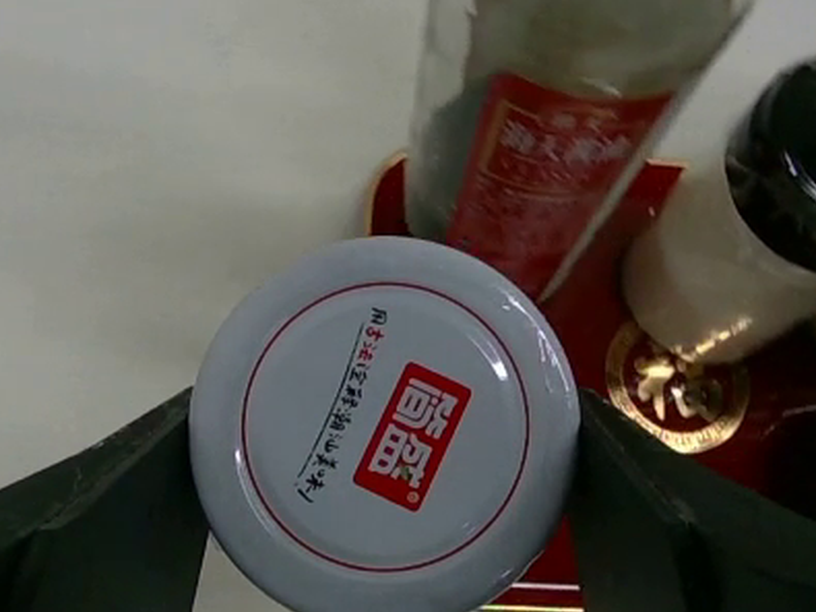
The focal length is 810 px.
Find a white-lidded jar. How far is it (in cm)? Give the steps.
Location: (385, 418)
Opposite edges: (191, 434), (575, 434)
Size in pixels = 575 − 191 = 384 px
Actual size ≈ 5.8 cm
Depth = focal length × actual size ÷ size in pixels = 810 × 5.8 ÷ 384 = 12.2 cm
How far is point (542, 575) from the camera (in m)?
0.27
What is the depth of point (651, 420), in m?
0.29
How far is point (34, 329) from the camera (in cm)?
28.7
